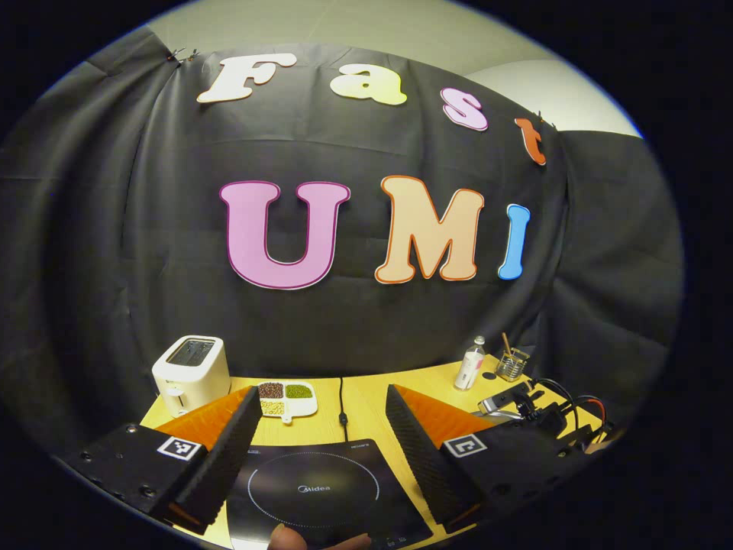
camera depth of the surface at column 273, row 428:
16 inches
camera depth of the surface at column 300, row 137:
20 inches
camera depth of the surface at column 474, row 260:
28 inches
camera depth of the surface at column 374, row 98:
21 inches
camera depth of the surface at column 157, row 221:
18 inches
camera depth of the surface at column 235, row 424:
3 inches
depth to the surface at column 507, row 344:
27 inches
